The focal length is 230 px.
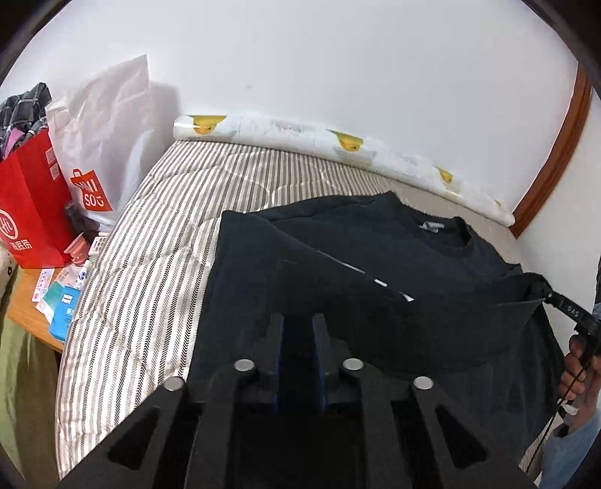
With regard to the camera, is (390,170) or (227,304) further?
(390,170)

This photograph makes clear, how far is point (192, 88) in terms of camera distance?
28.7 cm

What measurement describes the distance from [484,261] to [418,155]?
0.266 meters

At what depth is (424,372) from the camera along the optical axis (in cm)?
15.7

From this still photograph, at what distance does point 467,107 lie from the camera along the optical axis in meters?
0.307

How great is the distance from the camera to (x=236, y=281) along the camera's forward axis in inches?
6.31

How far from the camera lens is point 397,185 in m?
0.378

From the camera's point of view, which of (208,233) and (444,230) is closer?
(208,233)

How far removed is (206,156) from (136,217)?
0.147 metres

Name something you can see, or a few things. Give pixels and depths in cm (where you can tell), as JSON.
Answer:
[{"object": "black sweatshirt", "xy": [376, 233], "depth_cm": 24.5}, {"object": "wooden side table", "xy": [23, 305]}, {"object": "red paper bag", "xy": [30, 211]}, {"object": "duck-print roll", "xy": [301, 132], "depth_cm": 33.7}, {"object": "striped bed", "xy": [158, 241], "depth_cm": 19.5}, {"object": "white shopping bag", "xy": [101, 151]}]

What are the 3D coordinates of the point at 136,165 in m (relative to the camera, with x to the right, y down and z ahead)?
(-0.269, -0.158, 0.293)

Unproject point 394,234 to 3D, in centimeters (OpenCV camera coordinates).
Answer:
(11.3, -3.1, 25.2)

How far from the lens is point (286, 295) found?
0.520 feet

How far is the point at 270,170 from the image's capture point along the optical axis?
0.307 metres

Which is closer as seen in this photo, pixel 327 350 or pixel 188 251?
pixel 327 350

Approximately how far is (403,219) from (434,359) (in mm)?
175

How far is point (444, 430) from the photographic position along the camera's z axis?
1.78 inches

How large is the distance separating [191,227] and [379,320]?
197 mm
